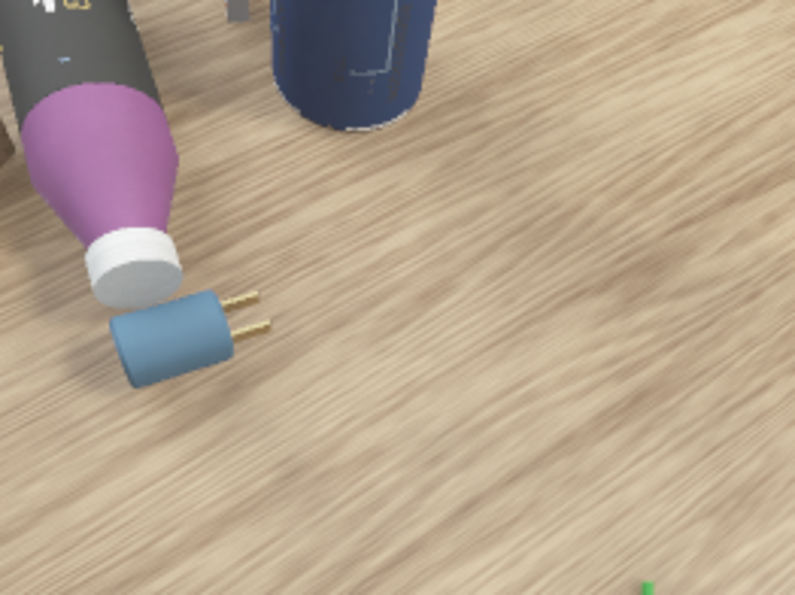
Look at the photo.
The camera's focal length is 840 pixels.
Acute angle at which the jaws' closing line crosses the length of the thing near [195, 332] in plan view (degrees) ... 24
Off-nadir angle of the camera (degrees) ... 31
